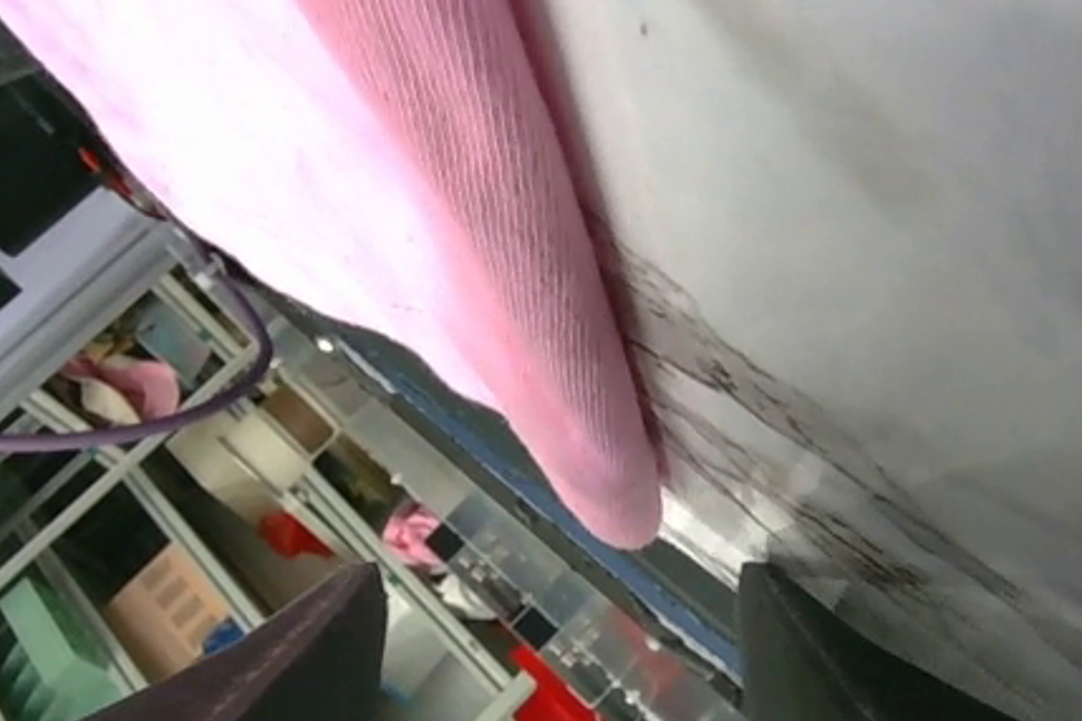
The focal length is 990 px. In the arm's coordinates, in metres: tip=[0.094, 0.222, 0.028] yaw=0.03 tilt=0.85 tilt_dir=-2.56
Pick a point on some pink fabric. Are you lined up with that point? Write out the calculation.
Pink fabric: pixel (278, 26)
Spot straight below the gripper: (619, 524)
Gap right in the image: about -0.056 m
Gap up in the image: about 0.060 m
Image right, in the arm's axes = (cos(yaw), sin(yaw)) = (cos(0.03), sin(0.03)) = (1.000, 0.030)
Image up, in the arm's axes = (-sin(yaw), cos(yaw)) = (-0.030, 1.000)
Move = gap right * image right + gap up * image up = -0.056 * (1.000, 0.030) + 0.060 * (-0.030, 1.000) = (-0.058, 0.058) m
Goal = tip + move = (0.094, 0.222) + (-0.058, 0.058) = (0.036, 0.280) m
Length of the move = sqrt((-0.058)^2 + 0.058^2) = 0.082 m
Lined up (within 0.02 m)? 0.082 >= 0.02, so no
